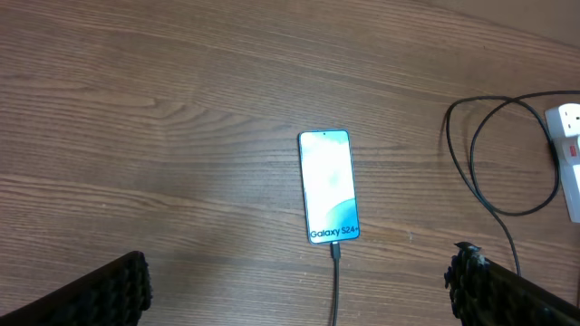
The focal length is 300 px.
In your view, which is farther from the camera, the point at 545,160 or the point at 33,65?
the point at 545,160

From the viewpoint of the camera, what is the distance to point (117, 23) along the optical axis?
0.391 meters

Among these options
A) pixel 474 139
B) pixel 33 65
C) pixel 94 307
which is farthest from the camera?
pixel 474 139

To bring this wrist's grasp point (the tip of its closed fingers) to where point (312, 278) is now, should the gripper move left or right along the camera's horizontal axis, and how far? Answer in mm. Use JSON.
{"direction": "right", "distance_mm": 31}

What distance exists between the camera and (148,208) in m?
0.372

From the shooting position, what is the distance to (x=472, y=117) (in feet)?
1.612

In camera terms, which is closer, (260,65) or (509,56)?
(260,65)

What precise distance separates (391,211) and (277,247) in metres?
0.179

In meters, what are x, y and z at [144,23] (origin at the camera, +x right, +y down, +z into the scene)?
(-0.199, -0.192, 0.399)

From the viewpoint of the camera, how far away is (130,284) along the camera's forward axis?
0.087 metres

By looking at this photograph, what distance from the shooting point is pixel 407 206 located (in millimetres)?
447

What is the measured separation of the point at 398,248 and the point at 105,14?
52.3cm

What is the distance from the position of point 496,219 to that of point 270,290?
14.56 inches

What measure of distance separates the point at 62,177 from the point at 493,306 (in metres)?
0.435

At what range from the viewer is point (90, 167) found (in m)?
0.364

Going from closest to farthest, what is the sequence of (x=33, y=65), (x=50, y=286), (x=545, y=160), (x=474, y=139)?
(x=50, y=286) → (x=33, y=65) → (x=474, y=139) → (x=545, y=160)

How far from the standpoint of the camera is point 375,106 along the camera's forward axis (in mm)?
456

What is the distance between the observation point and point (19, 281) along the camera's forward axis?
1.103 ft

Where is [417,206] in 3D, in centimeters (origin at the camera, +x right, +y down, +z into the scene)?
(19.4, 6.6, 45.0)

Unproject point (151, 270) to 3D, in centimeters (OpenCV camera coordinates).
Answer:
(-17.3, 13.3, 36.5)

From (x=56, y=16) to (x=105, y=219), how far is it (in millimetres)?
270

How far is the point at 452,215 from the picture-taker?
1.514 feet

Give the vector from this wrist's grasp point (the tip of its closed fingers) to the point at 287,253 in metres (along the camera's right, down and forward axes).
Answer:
(-0.003, 0.088, 0.307)

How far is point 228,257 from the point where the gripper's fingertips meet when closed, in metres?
0.314

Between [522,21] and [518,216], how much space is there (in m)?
0.360

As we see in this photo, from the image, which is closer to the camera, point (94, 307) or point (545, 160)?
point (94, 307)

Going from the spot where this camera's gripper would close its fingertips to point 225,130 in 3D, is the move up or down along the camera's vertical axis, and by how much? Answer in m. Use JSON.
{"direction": "up", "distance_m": 0.079}
